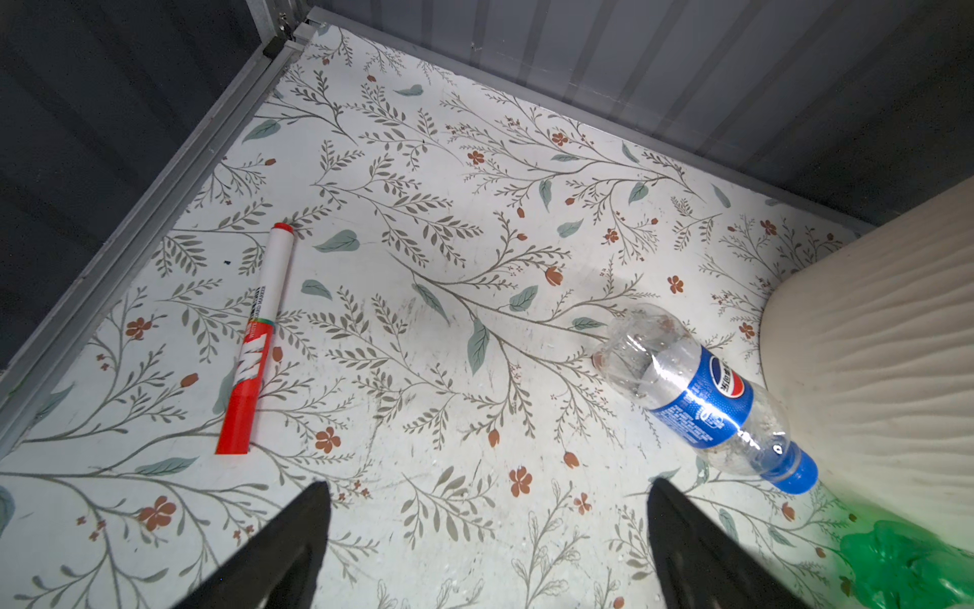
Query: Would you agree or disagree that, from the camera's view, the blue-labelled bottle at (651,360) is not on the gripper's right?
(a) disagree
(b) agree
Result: (a) disagree
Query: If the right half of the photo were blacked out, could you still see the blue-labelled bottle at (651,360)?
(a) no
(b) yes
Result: (a) no
